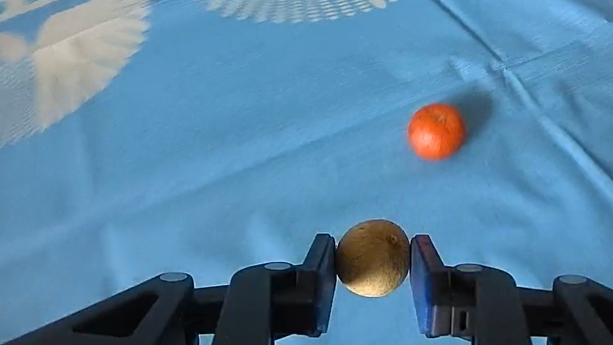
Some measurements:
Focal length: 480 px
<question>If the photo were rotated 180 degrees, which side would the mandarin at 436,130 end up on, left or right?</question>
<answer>Left</answer>
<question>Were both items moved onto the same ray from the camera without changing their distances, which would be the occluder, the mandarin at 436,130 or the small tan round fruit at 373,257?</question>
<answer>The small tan round fruit</answer>
